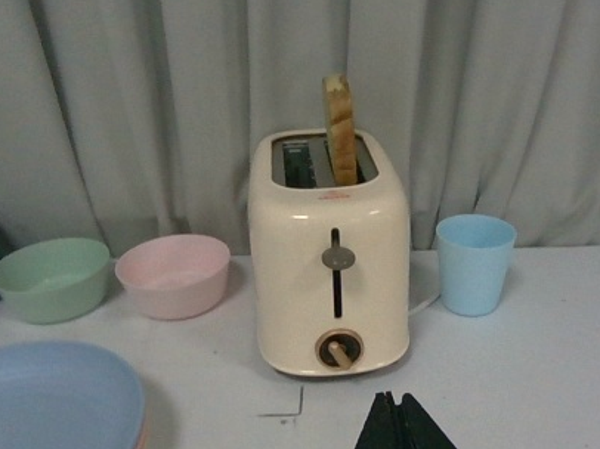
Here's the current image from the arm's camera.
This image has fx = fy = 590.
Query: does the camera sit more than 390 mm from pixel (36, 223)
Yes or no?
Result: Yes.
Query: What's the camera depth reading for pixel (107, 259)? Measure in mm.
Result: 639
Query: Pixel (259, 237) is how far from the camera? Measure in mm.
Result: 457
